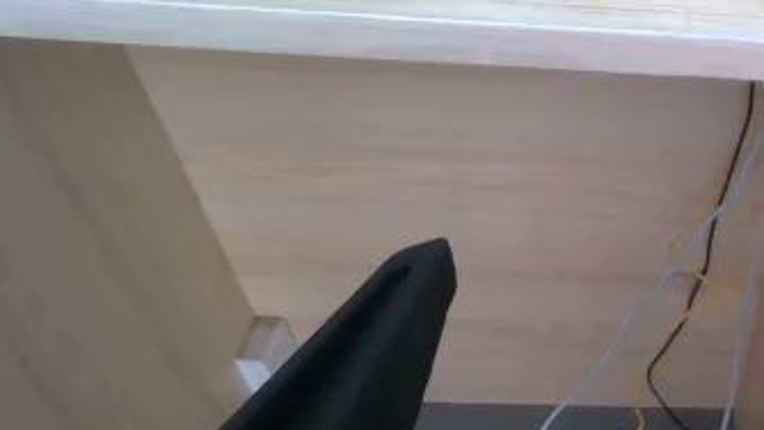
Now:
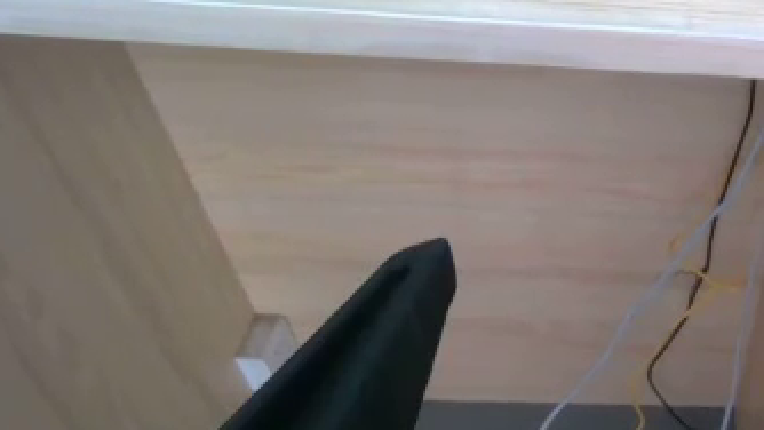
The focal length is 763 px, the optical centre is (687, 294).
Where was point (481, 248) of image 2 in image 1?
[480, 249]
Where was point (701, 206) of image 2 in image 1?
[700, 208]
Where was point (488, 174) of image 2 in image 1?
[487, 177]
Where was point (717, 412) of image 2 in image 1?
[716, 414]
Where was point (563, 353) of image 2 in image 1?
[563, 355]
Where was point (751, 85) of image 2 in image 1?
[750, 87]
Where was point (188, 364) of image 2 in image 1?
[188, 367]
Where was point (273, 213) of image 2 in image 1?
[272, 216]
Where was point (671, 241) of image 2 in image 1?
[670, 243]
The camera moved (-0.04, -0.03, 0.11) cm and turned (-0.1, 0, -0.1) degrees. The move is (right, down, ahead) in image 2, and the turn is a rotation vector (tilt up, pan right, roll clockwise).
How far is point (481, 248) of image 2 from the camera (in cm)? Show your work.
Same point in image 1: (480, 249)
Lens distortion: small
With the camera's turn undone = (480, 249) rotated by (0.1, 0, 0.1) degrees = (480, 247)
Disparity in x = 480 - 481 = -1 px, too small to triangulate
Depth ~ 103.9 cm
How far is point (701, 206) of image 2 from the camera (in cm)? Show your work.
Same point in image 1: (700, 208)
Lens distortion: small
With the camera's turn undone = (700, 208) rotated by (0.1, 0, 0.1) degrees = (700, 207)
Disparity in x = 700 - 701 = -1 px, too small to triangulate
Depth ~ 98.8 cm
